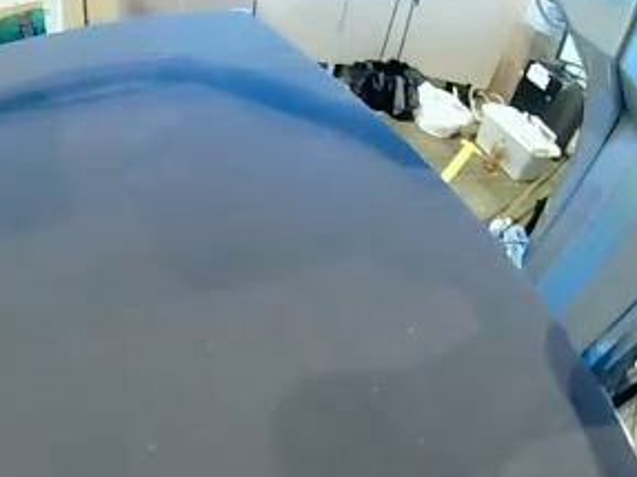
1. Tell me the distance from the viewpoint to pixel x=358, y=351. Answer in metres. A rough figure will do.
0.43
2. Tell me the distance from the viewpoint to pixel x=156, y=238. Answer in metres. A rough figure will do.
0.47
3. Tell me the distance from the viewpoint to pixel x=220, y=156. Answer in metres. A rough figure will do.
0.60
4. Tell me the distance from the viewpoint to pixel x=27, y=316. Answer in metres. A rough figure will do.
0.37
